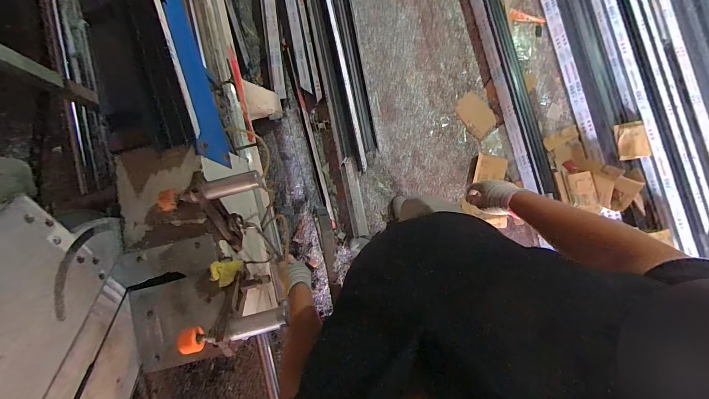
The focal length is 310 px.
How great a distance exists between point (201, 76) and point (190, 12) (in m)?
0.462

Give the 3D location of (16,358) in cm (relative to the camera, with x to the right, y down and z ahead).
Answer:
(-44.0, 20.8, 39.9)

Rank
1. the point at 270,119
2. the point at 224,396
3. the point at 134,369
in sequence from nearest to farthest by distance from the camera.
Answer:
the point at 134,369 < the point at 224,396 < the point at 270,119

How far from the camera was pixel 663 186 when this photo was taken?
148.7cm

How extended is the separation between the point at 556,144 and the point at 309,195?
1266mm

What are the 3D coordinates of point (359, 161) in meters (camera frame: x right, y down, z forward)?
(0.025, -0.188, 1.515)

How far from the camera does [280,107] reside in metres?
1.474

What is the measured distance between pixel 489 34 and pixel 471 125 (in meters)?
0.435

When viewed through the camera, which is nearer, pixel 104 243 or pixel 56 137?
pixel 104 243

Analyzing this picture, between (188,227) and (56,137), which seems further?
(56,137)

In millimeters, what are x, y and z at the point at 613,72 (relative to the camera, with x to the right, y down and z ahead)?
(1298, -634, 1533)

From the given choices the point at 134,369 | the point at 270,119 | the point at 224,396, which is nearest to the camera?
the point at 134,369

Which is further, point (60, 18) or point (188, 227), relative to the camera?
point (60, 18)

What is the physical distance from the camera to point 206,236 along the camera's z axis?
60.5cm

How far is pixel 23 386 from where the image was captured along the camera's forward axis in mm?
397

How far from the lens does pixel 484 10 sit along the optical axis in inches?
58.68

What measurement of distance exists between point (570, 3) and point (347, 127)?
1303mm

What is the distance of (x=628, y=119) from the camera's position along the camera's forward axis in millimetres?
1488

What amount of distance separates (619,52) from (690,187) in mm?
742

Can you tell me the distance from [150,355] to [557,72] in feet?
6.531

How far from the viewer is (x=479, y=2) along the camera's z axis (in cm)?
152.2

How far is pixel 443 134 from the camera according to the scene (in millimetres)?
1572

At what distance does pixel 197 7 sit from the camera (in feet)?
3.459
